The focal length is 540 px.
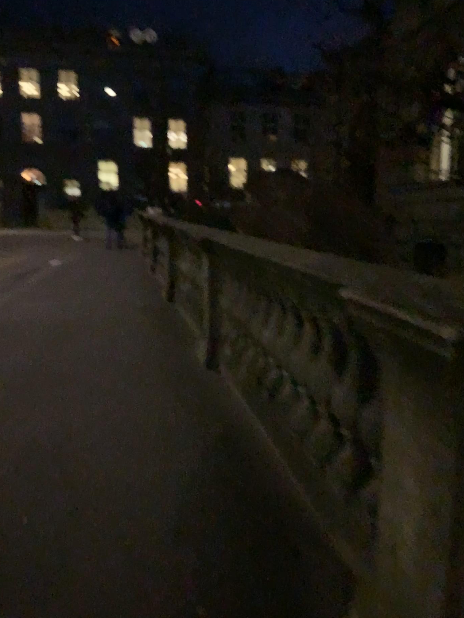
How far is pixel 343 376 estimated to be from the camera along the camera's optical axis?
2.25m

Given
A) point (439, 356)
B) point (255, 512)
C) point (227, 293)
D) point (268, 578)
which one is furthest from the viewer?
point (227, 293)

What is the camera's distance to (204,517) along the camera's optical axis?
91.3 inches

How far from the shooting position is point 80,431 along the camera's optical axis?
322cm

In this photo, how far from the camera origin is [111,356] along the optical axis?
4819 millimetres

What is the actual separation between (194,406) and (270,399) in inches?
26.0

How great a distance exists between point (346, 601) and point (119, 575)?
2.63 feet

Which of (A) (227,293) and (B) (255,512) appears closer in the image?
(B) (255,512)

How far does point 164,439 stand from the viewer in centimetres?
310

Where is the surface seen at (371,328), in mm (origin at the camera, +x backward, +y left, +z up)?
(-1705, -440, -62)

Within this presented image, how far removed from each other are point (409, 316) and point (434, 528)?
1.71 ft

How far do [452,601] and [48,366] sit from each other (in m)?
3.89

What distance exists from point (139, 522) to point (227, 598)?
60 cm

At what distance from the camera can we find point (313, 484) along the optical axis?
7.81ft

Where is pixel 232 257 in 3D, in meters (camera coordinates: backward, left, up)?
(-3.79, 0.00, 0.36)

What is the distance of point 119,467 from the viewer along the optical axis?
9.11 ft

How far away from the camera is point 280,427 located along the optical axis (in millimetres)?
2924

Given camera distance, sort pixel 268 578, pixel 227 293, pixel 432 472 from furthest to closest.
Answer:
pixel 227 293
pixel 268 578
pixel 432 472

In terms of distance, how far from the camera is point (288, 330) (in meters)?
2.93

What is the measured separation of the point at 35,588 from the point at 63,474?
0.83m

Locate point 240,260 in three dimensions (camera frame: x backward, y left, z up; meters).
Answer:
(-3.60, -0.06, 0.32)

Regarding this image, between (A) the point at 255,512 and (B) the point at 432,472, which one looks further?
(A) the point at 255,512
